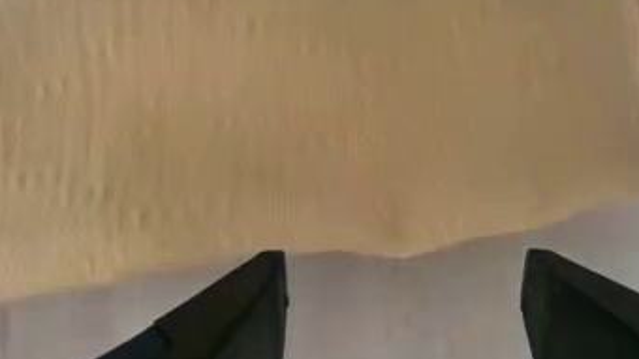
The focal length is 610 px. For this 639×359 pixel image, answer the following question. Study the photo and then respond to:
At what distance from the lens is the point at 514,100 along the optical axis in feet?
0.563

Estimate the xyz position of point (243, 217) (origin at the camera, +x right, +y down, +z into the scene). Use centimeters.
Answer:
(-2.3, 1.1, 18.6)

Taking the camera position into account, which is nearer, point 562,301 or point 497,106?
point 562,301

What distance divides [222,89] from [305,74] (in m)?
0.026

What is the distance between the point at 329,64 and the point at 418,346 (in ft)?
0.300

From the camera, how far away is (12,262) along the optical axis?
0.192 metres

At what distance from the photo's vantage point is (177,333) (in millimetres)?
74

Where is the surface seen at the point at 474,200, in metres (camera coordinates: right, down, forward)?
(0.045, 0.006, 0.174)

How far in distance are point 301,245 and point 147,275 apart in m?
0.061

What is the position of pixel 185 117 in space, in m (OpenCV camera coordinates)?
(-0.041, -0.019, 0.187)

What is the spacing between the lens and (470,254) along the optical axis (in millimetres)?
187

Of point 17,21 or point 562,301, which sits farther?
point 17,21

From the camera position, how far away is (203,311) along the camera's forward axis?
3.19 inches

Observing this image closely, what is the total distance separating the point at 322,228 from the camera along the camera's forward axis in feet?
0.602

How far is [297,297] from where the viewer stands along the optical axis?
19.9cm

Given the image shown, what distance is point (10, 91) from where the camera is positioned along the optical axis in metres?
0.188

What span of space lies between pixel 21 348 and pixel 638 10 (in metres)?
0.230

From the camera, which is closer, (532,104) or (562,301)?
(562,301)

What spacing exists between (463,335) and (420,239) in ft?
0.116

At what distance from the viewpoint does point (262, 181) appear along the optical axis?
0.185m

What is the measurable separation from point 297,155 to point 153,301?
7.6 cm
